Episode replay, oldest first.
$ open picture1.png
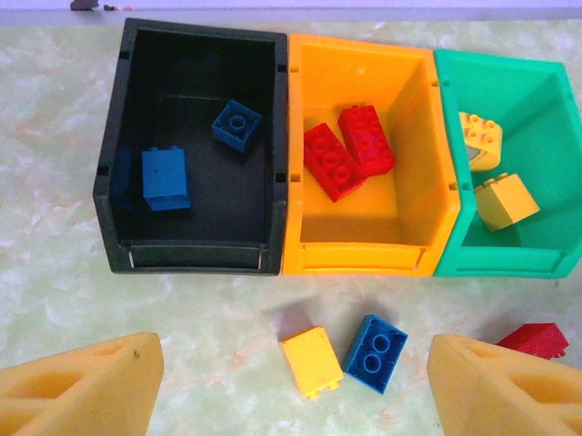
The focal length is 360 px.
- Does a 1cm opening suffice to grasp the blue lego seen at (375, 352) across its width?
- no
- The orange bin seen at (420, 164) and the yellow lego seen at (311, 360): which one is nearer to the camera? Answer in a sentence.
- Looking at the orange bin seen at (420, 164) and the yellow lego seen at (311, 360), what sits nearer the lens is the yellow lego.
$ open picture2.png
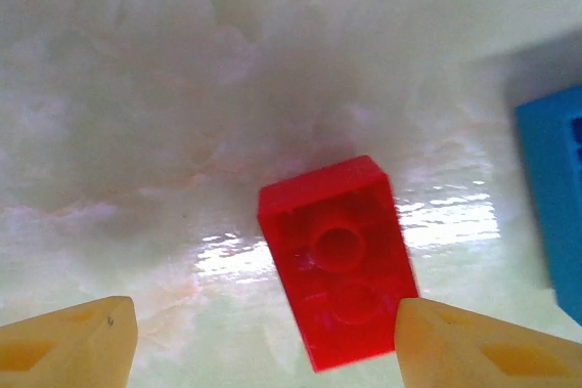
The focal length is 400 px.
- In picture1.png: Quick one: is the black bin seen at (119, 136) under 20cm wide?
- yes
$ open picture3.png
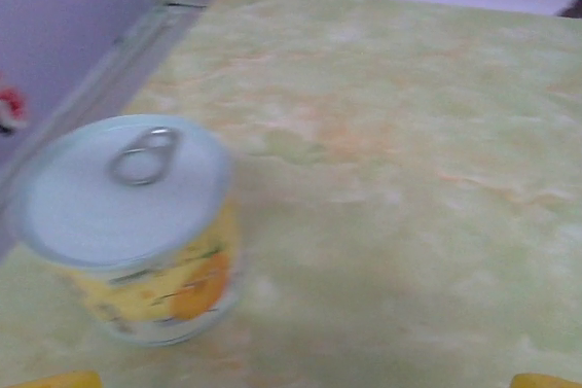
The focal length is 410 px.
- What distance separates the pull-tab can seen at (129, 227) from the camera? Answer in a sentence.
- The z-distance from the camera to the pull-tab can seen at (129, 227) is 13cm.
